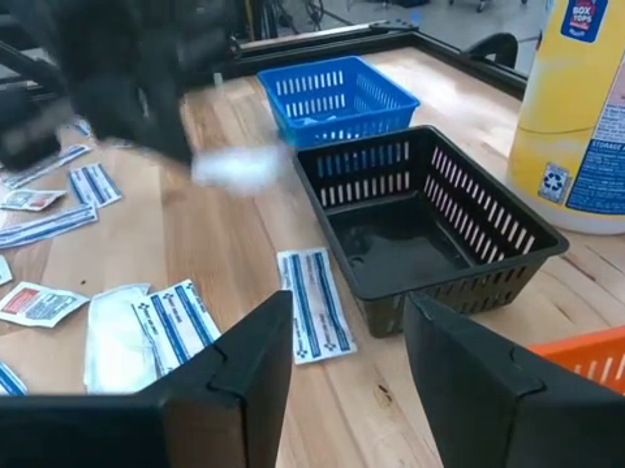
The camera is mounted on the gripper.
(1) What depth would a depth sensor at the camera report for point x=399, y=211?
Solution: 0.33 m
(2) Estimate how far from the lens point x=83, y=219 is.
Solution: 0.35 m
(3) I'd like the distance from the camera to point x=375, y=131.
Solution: 0.34 m
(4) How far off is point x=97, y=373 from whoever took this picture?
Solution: 0.23 m
